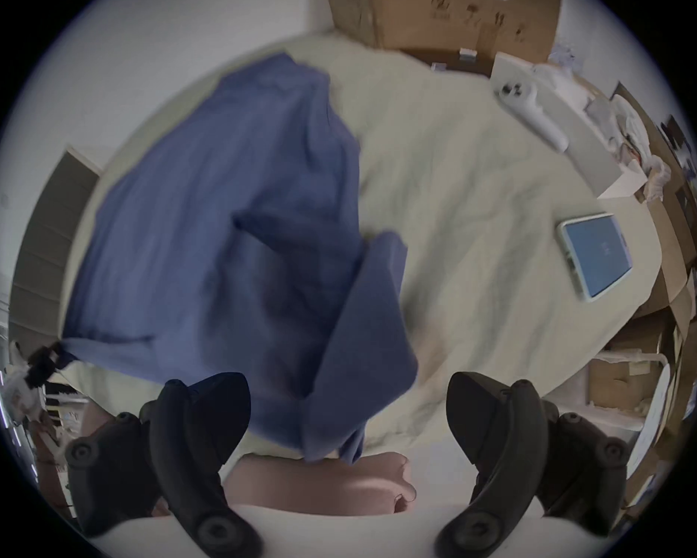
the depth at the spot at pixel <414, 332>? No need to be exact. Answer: It's roughly 12 centimeters from the lens.
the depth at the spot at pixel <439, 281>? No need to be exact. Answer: It's roughly 13 centimeters from the lens.
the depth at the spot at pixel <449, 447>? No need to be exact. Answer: It's roughly 10 centimeters from the lens.
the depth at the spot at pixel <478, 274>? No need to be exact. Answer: It's roughly 13 centimeters from the lens.
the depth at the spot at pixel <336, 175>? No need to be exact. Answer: It's roughly 15 centimeters from the lens.
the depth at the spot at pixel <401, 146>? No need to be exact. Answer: It's roughly 16 centimeters from the lens.
